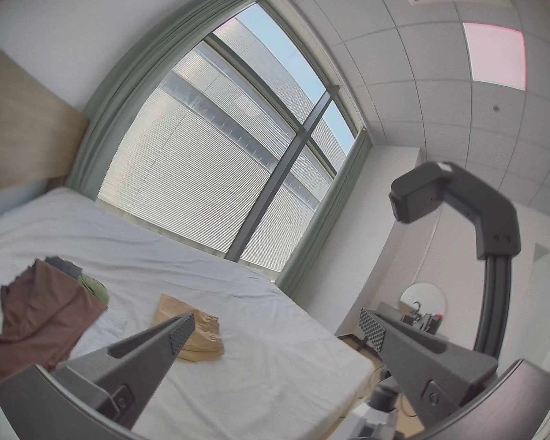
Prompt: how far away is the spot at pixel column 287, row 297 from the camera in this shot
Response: It's about 1.54 m away.

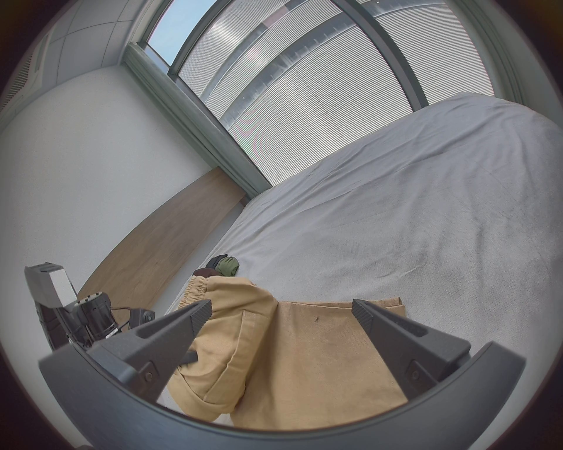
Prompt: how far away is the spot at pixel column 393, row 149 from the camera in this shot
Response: It's about 0.46 m away.

